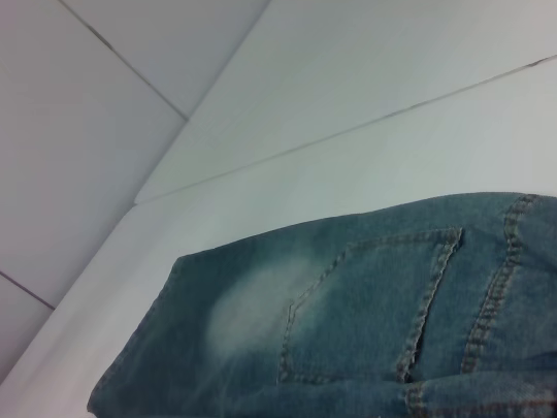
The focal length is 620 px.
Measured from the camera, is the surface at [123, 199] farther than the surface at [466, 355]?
yes

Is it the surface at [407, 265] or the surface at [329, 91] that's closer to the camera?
the surface at [407, 265]

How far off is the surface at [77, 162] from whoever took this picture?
97.9 cm

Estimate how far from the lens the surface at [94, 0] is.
100.4 cm

